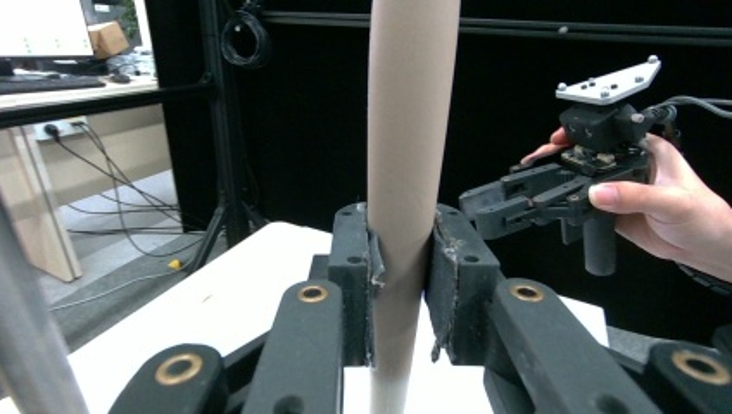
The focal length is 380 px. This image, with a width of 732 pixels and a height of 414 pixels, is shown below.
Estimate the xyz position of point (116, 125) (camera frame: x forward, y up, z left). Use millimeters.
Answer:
(1545, 344, 1036)

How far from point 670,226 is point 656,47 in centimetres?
90.4

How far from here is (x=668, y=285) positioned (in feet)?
3.71

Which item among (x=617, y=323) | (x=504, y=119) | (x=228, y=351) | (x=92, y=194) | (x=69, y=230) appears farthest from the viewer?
(x=69, y=230)

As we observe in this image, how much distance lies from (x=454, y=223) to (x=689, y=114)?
121.4cm

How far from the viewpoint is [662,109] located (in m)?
0.26

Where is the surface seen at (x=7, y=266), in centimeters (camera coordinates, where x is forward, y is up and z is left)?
(11.0, -1.7, 10.6)

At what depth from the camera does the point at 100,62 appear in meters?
1.72

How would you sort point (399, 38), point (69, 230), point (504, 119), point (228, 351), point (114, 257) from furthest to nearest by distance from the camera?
1. point (69, 230)
2. point (114, 257)
3. point (504, 119)
4. point (228, 351)
5. point (399, 38)

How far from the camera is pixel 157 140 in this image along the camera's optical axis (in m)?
1.73

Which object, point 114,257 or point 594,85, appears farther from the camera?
point 114,257

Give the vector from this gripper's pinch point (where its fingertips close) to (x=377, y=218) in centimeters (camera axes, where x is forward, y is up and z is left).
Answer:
(-2.4, 0.5, 0.7)

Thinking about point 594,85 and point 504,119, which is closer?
point 594,85

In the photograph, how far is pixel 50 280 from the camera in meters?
1.58

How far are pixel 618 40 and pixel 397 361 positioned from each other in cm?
112.0

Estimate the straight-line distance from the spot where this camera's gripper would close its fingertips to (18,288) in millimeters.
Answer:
117

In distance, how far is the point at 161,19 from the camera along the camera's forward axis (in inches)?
47.46

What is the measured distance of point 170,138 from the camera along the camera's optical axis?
1413 mm

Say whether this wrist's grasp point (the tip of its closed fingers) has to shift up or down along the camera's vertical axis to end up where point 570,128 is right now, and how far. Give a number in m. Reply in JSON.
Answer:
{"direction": "up", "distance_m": 0.070}

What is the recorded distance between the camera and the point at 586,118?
0.899 feet

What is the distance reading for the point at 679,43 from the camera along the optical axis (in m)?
0.88

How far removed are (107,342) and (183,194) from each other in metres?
1.19

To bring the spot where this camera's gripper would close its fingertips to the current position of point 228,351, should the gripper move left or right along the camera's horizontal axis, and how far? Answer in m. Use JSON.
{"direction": "left", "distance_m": 0.172}

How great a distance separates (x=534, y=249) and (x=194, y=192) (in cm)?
133.7

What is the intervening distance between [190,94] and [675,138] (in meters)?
1.36

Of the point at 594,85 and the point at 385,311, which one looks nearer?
the point at 385,311

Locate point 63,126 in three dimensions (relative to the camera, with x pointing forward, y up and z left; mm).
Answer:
(1370, 299, 1117)
